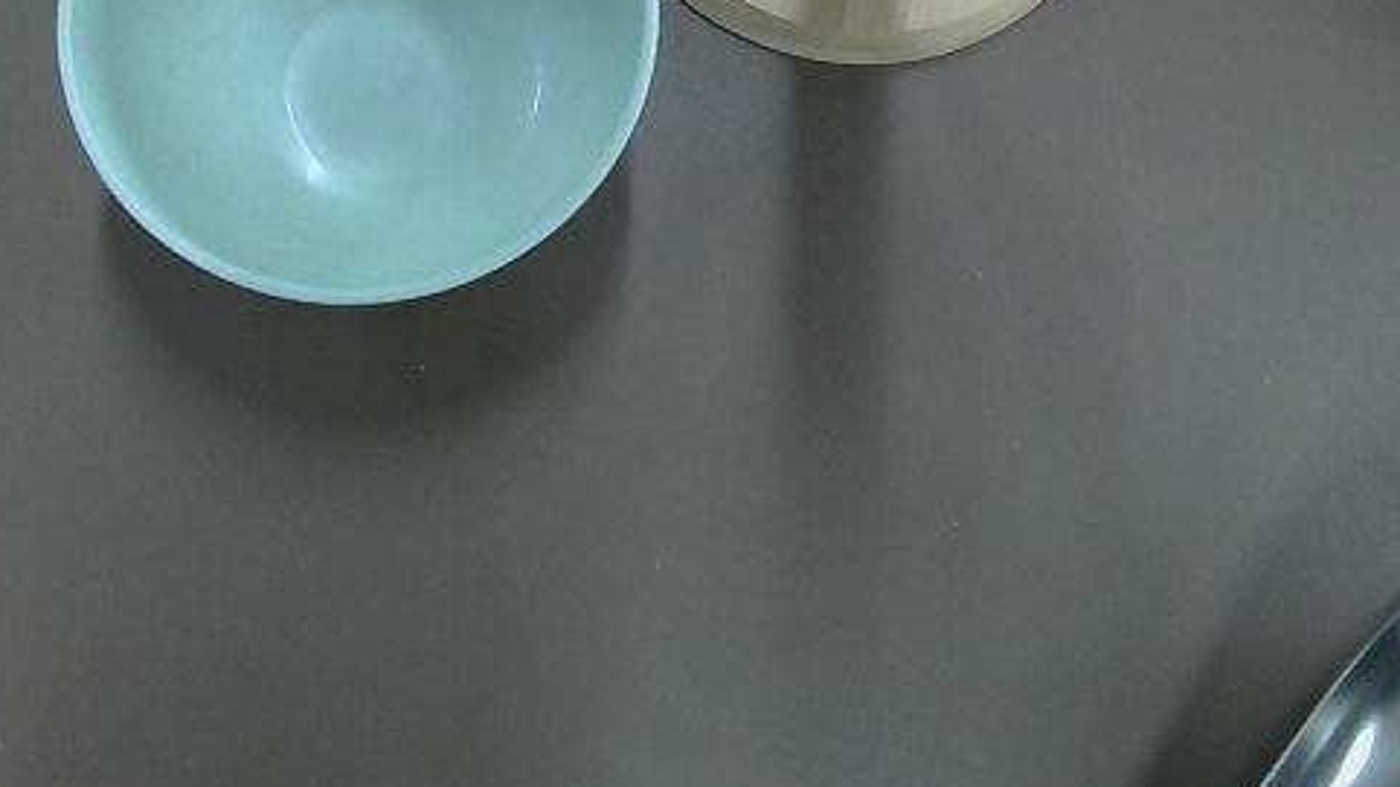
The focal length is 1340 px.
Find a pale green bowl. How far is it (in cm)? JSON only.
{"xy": [355, 30], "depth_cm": 35.3}
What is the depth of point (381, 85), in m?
0.351
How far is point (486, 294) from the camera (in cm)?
34.8
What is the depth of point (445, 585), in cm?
33.2
